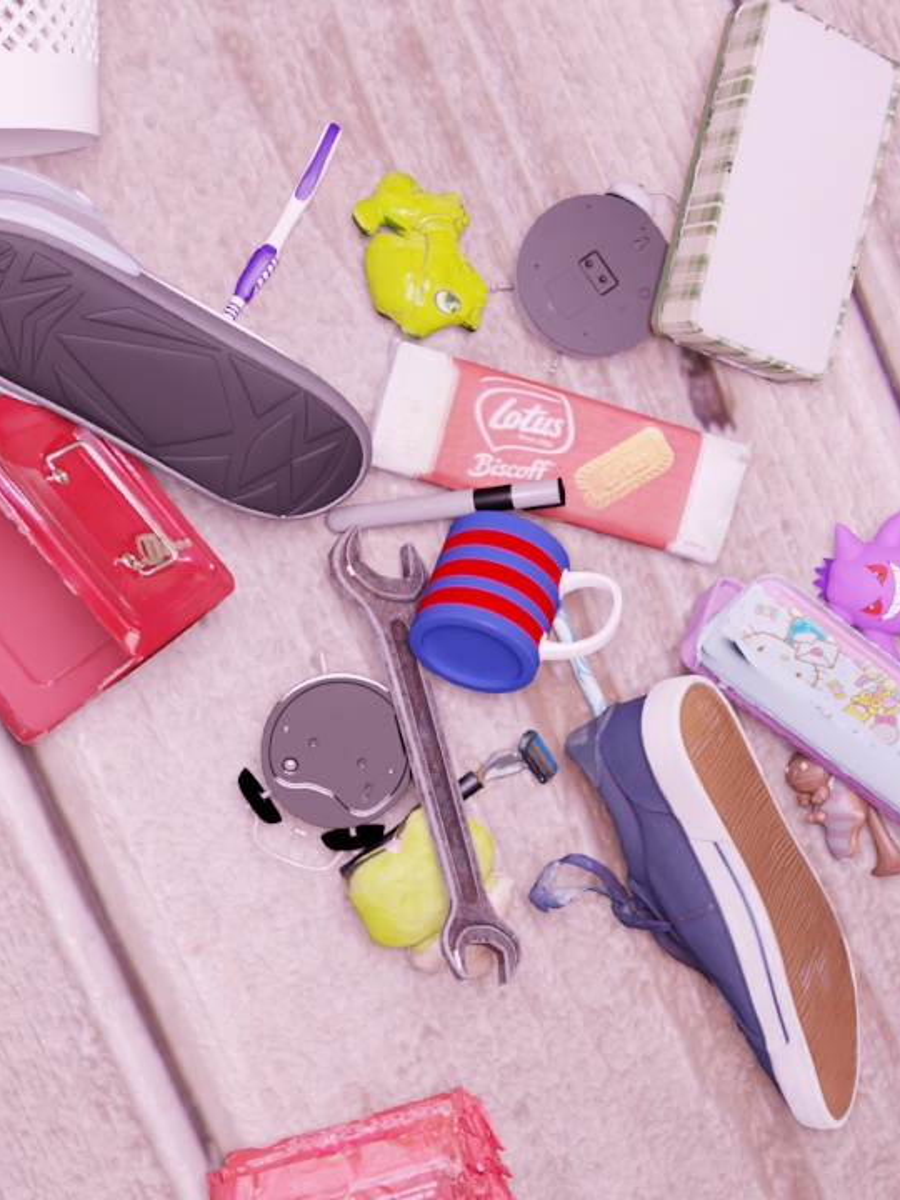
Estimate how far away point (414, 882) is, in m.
0.875
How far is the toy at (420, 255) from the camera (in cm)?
89.9
